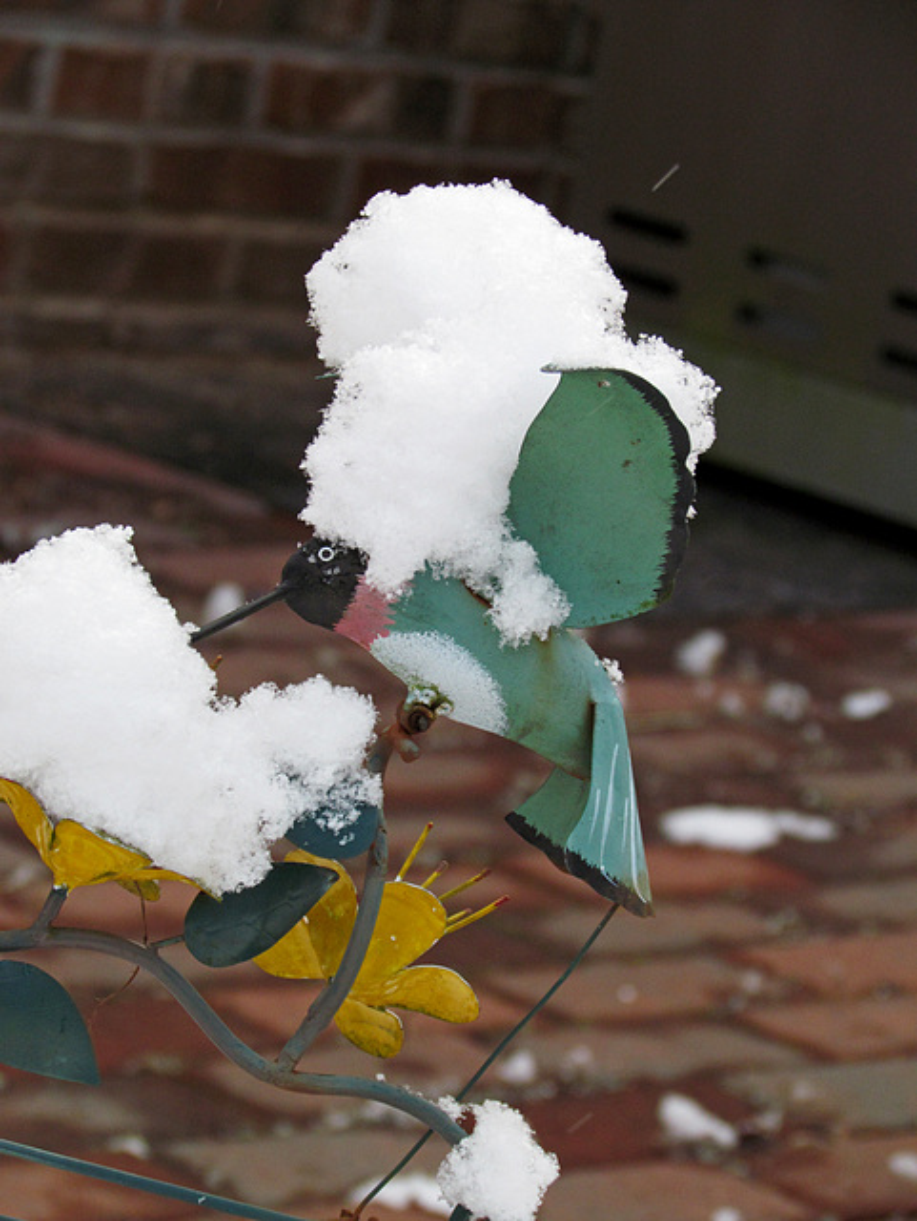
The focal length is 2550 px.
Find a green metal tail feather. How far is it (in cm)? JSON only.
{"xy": [593, 817], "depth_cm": 58.0}
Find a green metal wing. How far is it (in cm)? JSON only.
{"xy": [605, 493], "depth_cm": 57.2}
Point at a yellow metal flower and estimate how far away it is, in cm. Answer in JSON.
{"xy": [382, 958], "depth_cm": 60.7}
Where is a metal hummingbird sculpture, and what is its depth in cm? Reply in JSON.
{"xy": [551, 682], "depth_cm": 59.0}
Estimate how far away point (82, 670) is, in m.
0.569
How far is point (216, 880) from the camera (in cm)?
56.8
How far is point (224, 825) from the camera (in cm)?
56.4
